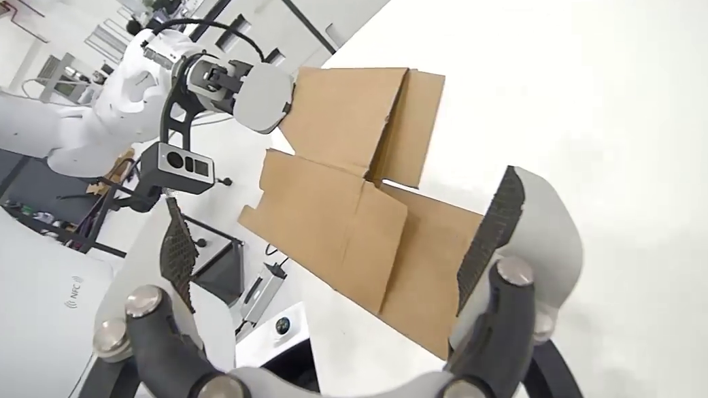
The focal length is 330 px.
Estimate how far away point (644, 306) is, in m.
0.222
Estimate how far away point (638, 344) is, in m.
0.215
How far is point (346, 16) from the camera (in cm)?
92.9
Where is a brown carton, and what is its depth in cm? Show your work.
Location: (389, 247)
Endpoints: (340, 292), (430, 74)
Size in pixels = √((430 − 340)² + (292 − 74)²) = 236 px
True size ≈ 15.1 cm
Distance = focal length × true size / size in pixels = 330 × 15.1 / 236 = 21.1 cm
